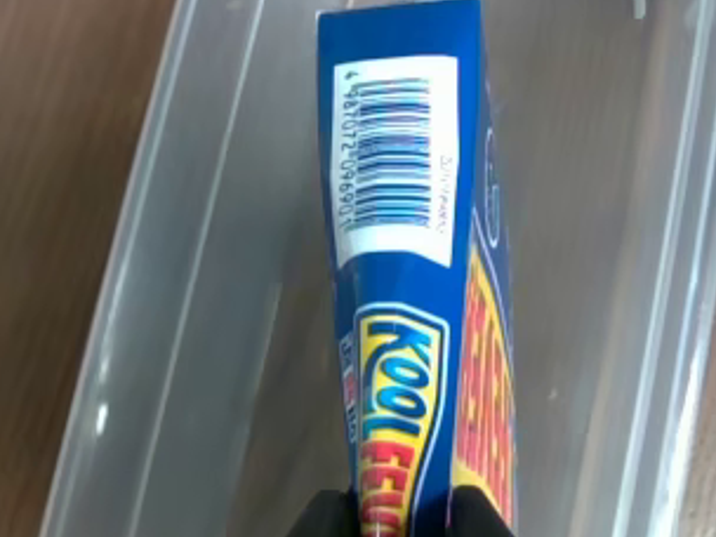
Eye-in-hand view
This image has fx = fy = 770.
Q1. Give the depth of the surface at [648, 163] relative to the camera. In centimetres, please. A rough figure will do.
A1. 26

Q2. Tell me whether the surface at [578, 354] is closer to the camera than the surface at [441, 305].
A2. no

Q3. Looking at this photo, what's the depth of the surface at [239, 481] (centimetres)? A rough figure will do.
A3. 27

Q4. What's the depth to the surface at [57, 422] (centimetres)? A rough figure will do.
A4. 29

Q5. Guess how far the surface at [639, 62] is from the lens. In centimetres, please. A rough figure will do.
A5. 26

